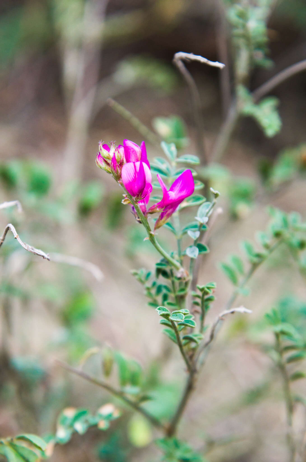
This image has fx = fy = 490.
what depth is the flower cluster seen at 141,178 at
15.6 cm.

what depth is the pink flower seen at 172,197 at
16.5 cm.

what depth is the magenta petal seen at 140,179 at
15.6 cm.

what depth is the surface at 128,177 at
15.6 cm.

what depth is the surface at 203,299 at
18.2 cm.

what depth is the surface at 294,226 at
22.3 cm.

